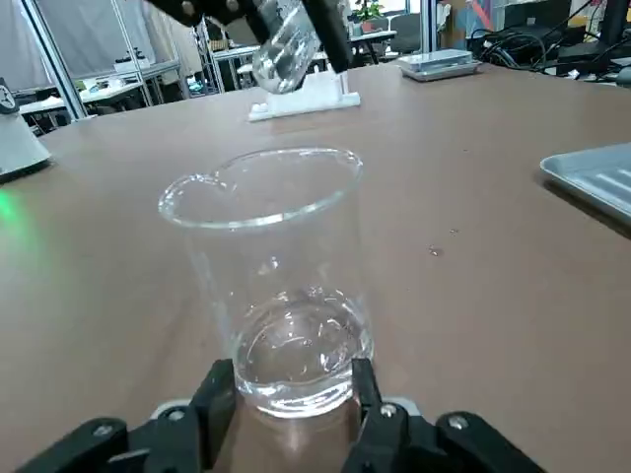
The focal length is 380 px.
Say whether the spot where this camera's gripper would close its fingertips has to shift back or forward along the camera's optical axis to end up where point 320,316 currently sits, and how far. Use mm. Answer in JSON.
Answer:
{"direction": "forward", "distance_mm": 47}

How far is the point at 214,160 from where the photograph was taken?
55.2 centimetres

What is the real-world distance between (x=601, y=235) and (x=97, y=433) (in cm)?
29.0

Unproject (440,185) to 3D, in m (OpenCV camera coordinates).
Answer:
(0.115, -0.049, 0.355)

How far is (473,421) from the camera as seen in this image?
0.322 feet

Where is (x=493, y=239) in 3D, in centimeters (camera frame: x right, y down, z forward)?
(12.2, 0.1, 26.2)

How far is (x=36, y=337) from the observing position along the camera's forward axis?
244 millimetres

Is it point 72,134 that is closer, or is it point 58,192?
point 58,192

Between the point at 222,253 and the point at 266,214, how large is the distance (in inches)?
1.16

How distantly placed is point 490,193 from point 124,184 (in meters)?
0.45

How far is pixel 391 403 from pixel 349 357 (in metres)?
0.07

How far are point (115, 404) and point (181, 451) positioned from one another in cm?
12.8

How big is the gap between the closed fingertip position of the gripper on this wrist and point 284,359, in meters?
0.03

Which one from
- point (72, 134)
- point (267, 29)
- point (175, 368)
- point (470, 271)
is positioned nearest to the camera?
point (175, 368)

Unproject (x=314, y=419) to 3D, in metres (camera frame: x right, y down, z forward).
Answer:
(-0.001, 0.078, 0.164)

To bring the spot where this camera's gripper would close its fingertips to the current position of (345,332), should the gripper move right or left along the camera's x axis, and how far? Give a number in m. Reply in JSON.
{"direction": "right", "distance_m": 0.023}

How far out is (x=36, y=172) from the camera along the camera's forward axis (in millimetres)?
660

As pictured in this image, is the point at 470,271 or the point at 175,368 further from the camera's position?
the point at 470,271

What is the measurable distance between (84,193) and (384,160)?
396 millimetres

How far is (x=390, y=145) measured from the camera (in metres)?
0.48

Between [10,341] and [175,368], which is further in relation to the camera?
[10,341]

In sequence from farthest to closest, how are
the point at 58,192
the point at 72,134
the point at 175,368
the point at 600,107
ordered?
the point at 72,134 > the point at 58,192 > the point at 600,107 > the point at 175,368

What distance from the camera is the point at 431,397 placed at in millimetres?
164

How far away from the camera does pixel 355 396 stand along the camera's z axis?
0.14m

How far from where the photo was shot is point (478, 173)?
0.36 meters

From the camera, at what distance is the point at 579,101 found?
20.62 inches

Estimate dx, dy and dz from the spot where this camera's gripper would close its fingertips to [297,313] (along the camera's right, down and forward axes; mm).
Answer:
(-2, -14, 48)
